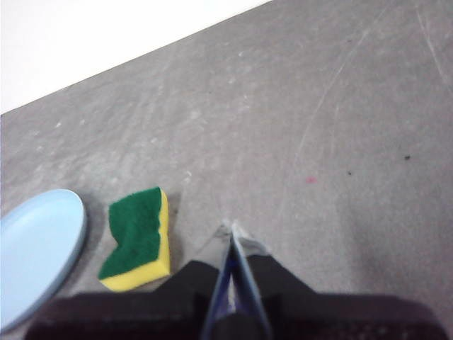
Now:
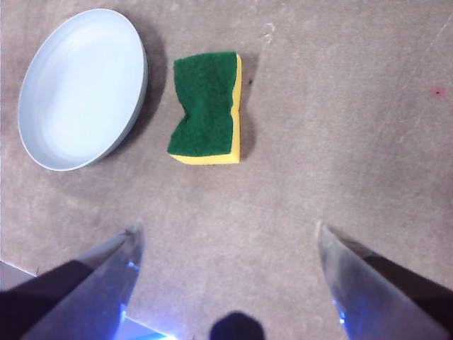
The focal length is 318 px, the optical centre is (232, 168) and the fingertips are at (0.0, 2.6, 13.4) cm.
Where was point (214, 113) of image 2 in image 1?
[143, 233]
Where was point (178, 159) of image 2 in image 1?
[109, 287]
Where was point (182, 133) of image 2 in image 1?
[113, 257]
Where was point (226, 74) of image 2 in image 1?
[152, 203]
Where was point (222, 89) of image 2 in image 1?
[150, 215]
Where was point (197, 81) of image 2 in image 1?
[128, 213]
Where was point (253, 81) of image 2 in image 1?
[178, 210]
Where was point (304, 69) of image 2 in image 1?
[216, 192]
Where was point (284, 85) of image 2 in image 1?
[202, 206]
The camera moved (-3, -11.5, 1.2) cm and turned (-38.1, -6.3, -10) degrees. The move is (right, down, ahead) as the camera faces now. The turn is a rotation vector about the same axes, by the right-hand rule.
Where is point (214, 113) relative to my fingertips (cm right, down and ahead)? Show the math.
Match in image 1: (143, 233)
Lens distortion: small
With the camera's turn undone = (143, 233) rotated by (38.1, 6.3, 10) degrees = (183, -5)
Shift in y = -5 - 113 = -118 px
Pixels from centre = -5 - 168 = -173 px
Depth = (focal length × move down - pixels from centre × move ahead) / shift = (318 × (-11.5) - (-173) × 1.2) / (-118) = (-3657 - (-207.6)) / (-118) = -3449.4 / (-118) = 29.2 cm
Right of the camera = (x - centre x) × depth / focal length = (214 - 232) × 29.2 / 318 = -1.7 cm
Down from the camera = (y - centre y) × depth / focal length = (113 - 168) × 29.2 / 318 = -5.1 cm
From the fingertips = (right, down, depth) - fingertips = (-1.7, -5.1, 29.2) - (0.0, 2.6, 13.4) = (-1.7, -7.7, 15.8) cm
Between the fingers? no
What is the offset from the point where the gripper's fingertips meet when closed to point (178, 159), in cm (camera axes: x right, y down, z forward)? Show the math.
Match in image 1: (109, 287)
Lens distortion: small
With the camera's turn undone = (109, 287) rotated by (38.1, 6.3, 10) degrees = (149, 48)
Shift in y = 48 - 159 = -111 px
Pixels from centre = 48 - 168 = -120 px
Depth = (focal length × move down - pixels from centre × move ahead) / shift = (318 × (-11.5) - (-120) × 1.2) / (-111) = (-3657 - (-144)) / (-111) = -3513 / (-111) = 31.6 cm
Right of the camera = (x - centre x) × depth / focal length = (178 - 232) × 31.6 / 318 = -5.4 cm
Down from the camera = (y - centre y) × depth / focal length = (159 - 168) × 31.6 / 318 = -0.9 cm
From the fingertips = (right, down, depth) - fingertips = (-5.4, -0.9, 31.6) - (0.0, 2.6, 13.4) = (-5.4, -3.5, 18.2) cm
Between the fingers? no
